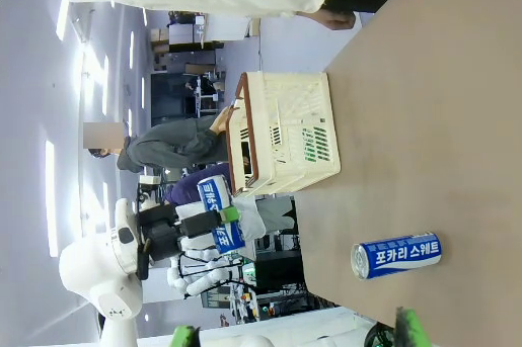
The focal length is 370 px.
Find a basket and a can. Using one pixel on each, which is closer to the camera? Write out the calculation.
Basket: pixel (280, 121), depth ≈ 78.8 cm
Can: pixel (386, 257), depth ≈ 49.8 cm
Compare the depths: 49.8 < 78.8
Closer: can
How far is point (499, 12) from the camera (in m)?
0.34
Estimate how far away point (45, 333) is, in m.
2.32
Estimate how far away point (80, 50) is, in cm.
352.8
